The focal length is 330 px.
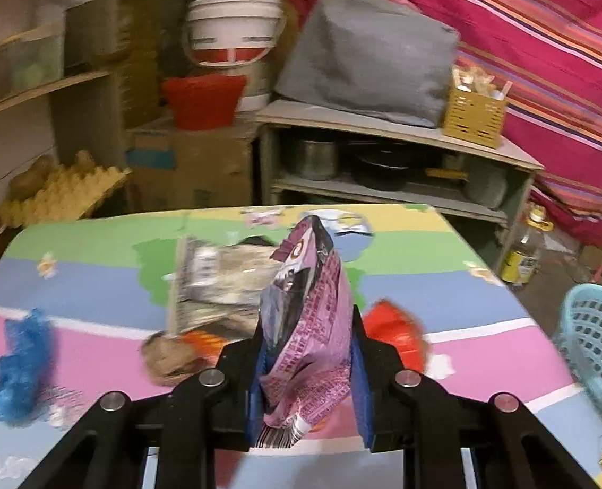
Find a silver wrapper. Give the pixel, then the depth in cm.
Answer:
(212, 287), 29.5 cm

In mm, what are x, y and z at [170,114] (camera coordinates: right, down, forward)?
(-412, -405, 913)

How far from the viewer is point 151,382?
24.9 centimetres

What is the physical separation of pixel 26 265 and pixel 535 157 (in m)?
1.515

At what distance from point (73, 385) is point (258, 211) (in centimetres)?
33.8

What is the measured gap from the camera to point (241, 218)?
45.7 centimetres

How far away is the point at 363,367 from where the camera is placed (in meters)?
0.082

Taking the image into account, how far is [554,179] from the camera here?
104.2 cm

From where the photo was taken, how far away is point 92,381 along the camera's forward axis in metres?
0.237

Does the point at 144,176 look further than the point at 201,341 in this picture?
Yes

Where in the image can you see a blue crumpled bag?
(18, 370)

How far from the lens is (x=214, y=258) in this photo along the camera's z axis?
302 millimetres

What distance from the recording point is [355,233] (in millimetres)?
461

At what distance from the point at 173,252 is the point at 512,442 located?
40.6cm

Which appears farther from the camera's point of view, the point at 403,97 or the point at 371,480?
the point at 403,97

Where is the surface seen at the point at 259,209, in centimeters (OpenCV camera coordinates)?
(-6.0, -5.1, 47.7)

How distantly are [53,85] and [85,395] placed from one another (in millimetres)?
563

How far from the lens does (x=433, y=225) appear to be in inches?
19.28

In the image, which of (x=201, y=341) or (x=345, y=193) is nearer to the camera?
(x=201, y=341)
